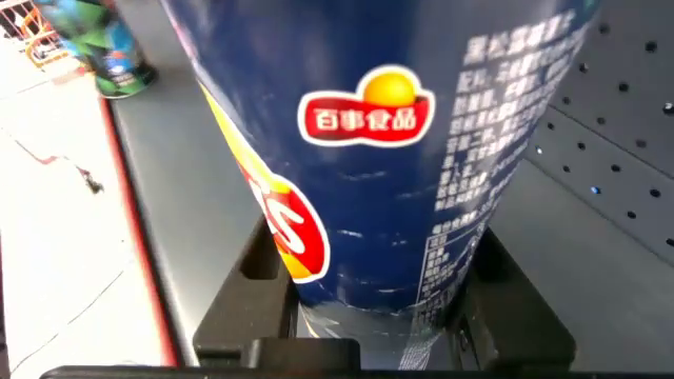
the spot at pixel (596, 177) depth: 24 cm
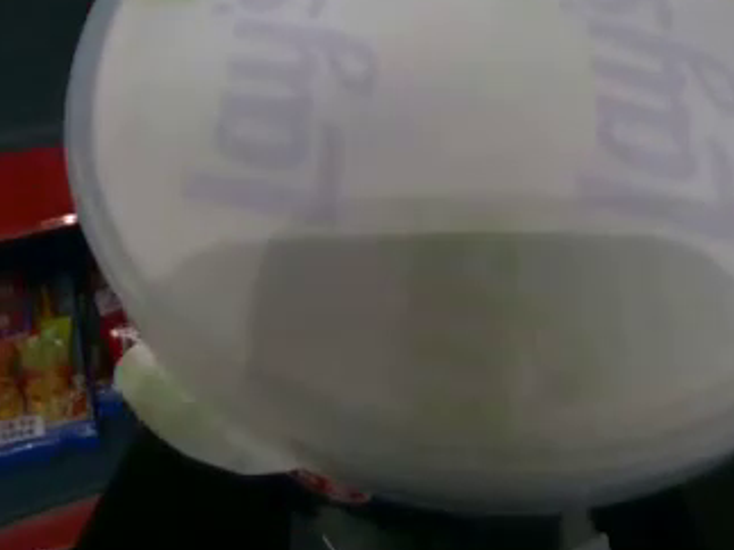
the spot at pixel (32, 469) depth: 67 cm
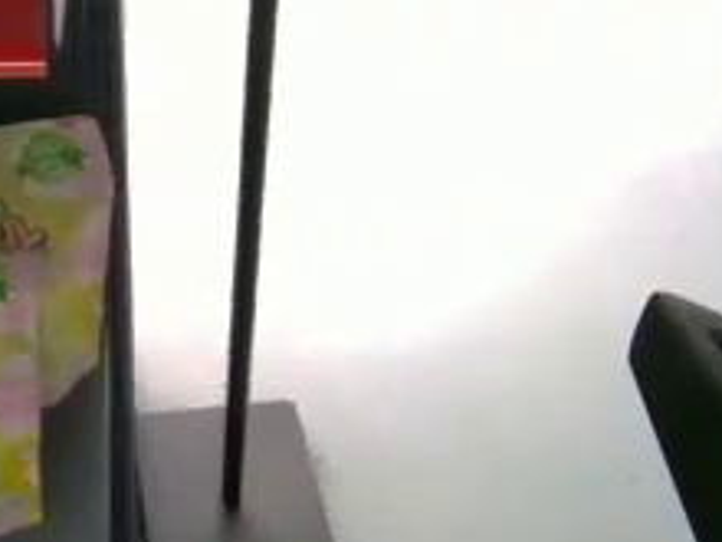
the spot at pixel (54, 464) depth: 70 cm
